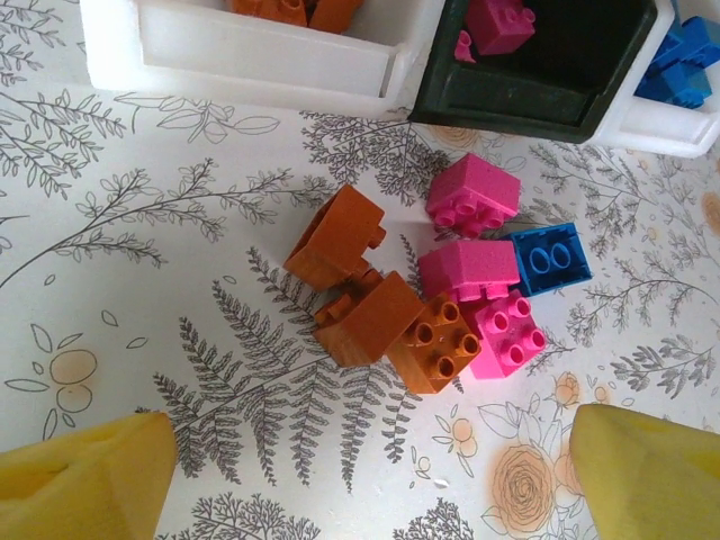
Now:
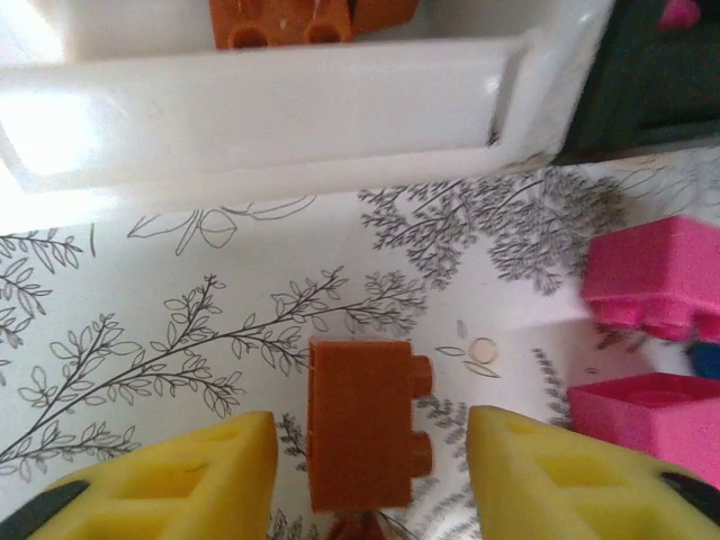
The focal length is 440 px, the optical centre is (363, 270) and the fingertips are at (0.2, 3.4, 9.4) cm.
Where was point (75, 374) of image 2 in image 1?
[116, 201]
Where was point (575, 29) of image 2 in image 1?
[419, 44]
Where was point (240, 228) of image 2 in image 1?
[229, 135]
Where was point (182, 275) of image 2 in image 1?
[190, 155]
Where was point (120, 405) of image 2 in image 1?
[145, 225]
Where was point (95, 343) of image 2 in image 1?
[130, 184]
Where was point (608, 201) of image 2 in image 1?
[440, 163]
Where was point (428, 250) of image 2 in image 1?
[340, 169]
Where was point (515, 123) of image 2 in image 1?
[392, 88]
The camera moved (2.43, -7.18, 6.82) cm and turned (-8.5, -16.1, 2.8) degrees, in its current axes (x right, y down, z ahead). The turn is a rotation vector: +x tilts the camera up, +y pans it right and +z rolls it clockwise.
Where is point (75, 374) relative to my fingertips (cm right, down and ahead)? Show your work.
Same point in image 1: (116, 201)
Lens distortion: small
Without the rotation = (116, 201) rotated by (8.5, 16.1, -2.8) degrees = (251, 152)
Disparity in y = 152 - 374 = -222 px
Pixels from centre = 152 - 270 = -118 px
Depth = (focal length * move down - pixels from centre * move ahead) / disparity = (440 * (-7.18) - (-118) * 6.82) / (-222) = (-3159.2 - (-804.76)) / (-222) = -2354.44 / (-222) = 10.6 cm
Right of the camera = (x - centre x) * depth / focal length = (75 - 363) * 10.6 / 440 = -6.9 cm
Down from the camera = (y - centre y) * depth / focal length = (374 - 270) * 10.6 / 440 = 2.5 cm
Offset = (right, down, depth) - fingertips = (-6.9, 2.5, 10.6) - (0.2, 3.4, 9.4) = (-7.1, -0.9, 1.2) cm
Would closing now pinch that exact spot? no
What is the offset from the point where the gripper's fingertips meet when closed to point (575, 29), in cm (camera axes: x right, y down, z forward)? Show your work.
Same point in image 1: (419, 44)
Lens distortion: small
Without the rotation = (419, 44) rotated by (8.5, 16.1, -2.8) degrees = (551, -76)
Disparity in y = -76 - 29 = -105 px
Pixels from centre = -76 - 270 = -346 px
Depth = (focal length * move down - pixels from centre * move ahead) / disparity = (440 * (-7.18) - (-346) * 6.82) / (-105) = (-3159.2 - (-2359.72)) / (-105) = -799.48 / (-105) = 7.6 cm
Right of the camera = (x - centre x) * depth / focal length = (575 - 363) * 7.6 / 440 = 3.7 cm
Down from the camera = (y - centre y) * depth / focal length = (29 - 270) * 7.6 / 440 = -4.2 cm
Offset = (right, down, depth) - fingertips = (3.7, -4.2, 7.6) - (0.2, 3.4, 9.4) = (3.5, -7.6, -1.8) cm
Would closing now pinch that exact spot? no
